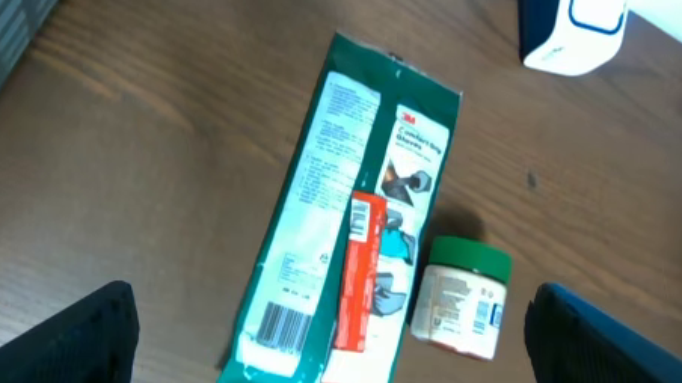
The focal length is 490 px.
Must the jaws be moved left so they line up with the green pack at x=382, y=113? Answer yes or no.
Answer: No
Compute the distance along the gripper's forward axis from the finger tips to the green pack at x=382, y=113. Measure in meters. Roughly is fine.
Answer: 0.33
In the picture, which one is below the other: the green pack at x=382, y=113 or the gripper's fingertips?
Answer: The gripper's fingertips
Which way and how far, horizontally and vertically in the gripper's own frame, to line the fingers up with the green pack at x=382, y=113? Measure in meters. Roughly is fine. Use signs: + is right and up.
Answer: 0.05, -0.10
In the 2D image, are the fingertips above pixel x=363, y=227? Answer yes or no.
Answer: No
